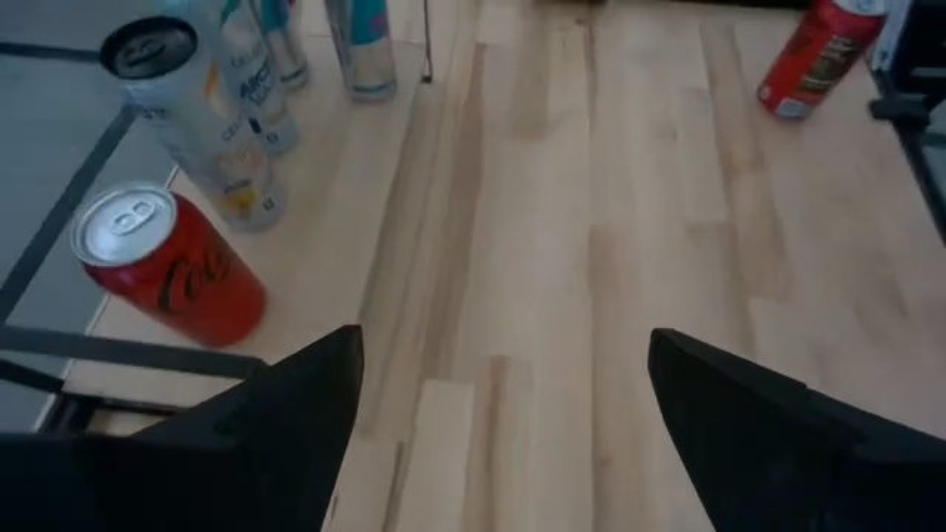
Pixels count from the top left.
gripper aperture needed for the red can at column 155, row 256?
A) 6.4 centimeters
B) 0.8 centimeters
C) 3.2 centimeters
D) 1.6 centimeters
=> A
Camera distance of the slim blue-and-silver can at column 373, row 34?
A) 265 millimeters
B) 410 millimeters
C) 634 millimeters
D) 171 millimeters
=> B
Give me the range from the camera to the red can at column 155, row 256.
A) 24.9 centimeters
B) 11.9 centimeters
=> A
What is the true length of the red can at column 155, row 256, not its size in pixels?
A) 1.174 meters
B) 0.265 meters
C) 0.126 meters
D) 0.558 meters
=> C
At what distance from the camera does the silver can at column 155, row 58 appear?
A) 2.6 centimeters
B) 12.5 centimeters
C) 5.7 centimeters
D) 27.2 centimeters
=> D
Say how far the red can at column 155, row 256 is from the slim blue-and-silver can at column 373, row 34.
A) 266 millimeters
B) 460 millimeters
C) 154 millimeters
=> A
